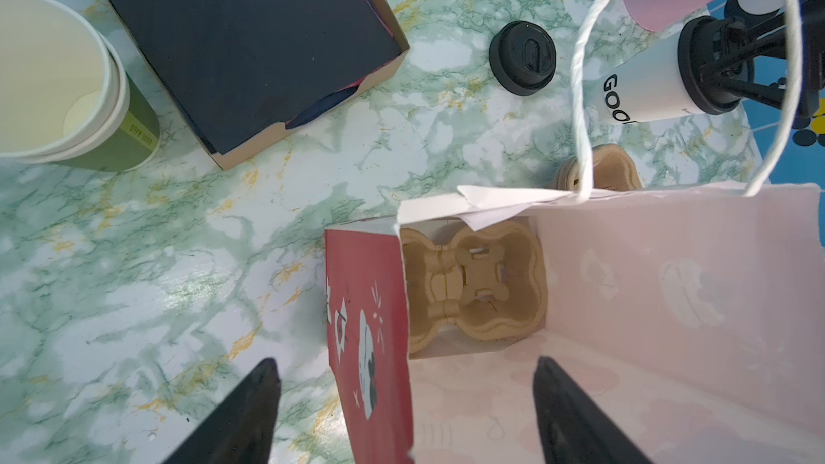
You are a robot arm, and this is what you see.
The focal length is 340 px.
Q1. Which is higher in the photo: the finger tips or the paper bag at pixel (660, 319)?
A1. the paper bag at pixel (660, 319)

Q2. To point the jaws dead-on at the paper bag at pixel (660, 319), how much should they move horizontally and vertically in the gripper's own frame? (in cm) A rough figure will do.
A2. right 18 cm / down 10 cm

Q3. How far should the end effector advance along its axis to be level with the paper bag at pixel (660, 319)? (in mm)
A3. ~108 mm

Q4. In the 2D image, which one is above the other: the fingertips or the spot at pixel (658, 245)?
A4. the spot at pixel (658, 245)

